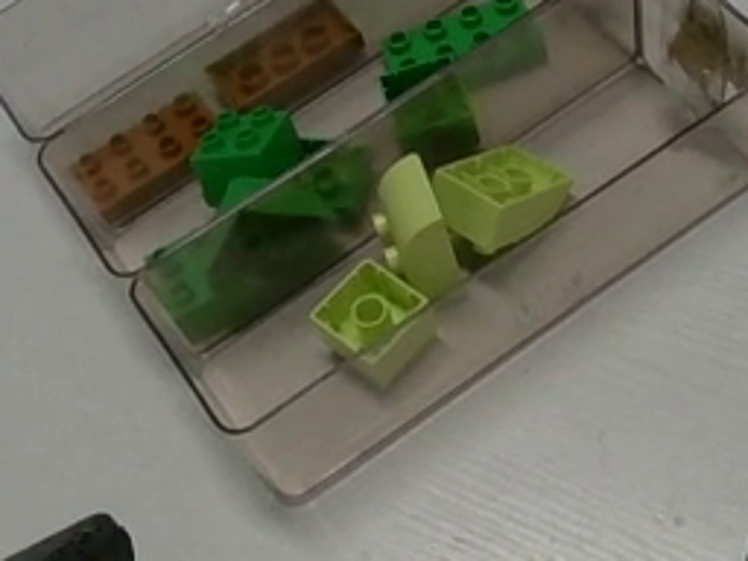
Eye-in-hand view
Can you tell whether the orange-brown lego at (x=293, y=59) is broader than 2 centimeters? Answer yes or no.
yes
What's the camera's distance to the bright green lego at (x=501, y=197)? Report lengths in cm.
~42.4 centimeters
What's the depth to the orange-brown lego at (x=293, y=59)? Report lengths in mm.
~489 millimeters
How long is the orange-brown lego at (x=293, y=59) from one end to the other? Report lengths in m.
~0.065 meters
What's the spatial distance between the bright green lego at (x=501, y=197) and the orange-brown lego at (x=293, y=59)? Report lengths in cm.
~13.0 centimeters
